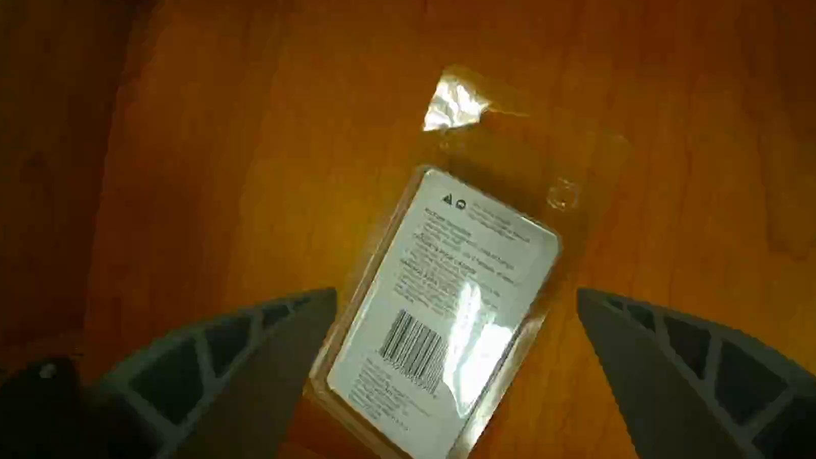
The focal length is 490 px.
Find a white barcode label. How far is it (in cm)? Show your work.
Position in the image: (467, 263)
Edge pixels: (380, 430), (498, 201)
Size in the image = √((498 − 380)² + (430 − 201)²) = 258 px
Real size ≈ 9.6 cm
Distance = focal length × real size / size in the image = 490 × 9.6 / 258 = 18.2 cm
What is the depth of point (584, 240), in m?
0.18
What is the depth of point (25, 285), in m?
0.21
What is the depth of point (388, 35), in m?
0.20
